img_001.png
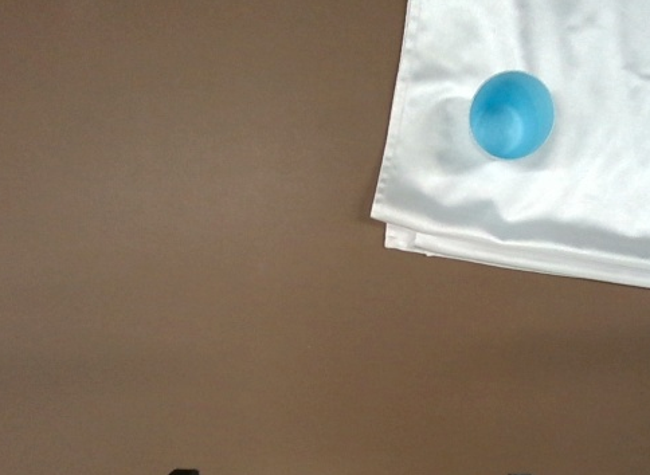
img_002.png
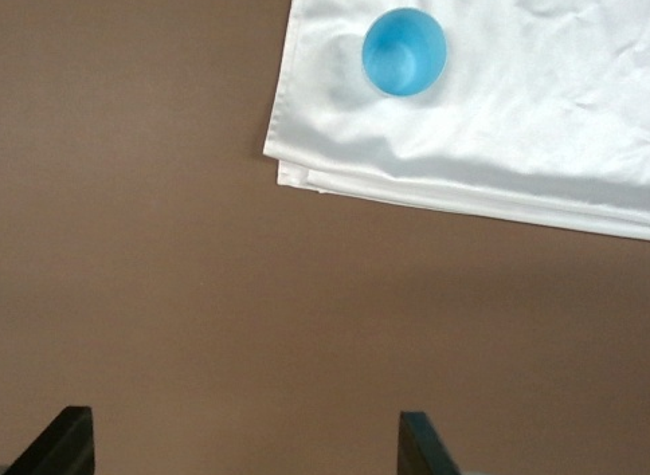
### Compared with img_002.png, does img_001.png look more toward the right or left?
left

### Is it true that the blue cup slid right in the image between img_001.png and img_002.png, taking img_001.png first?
no

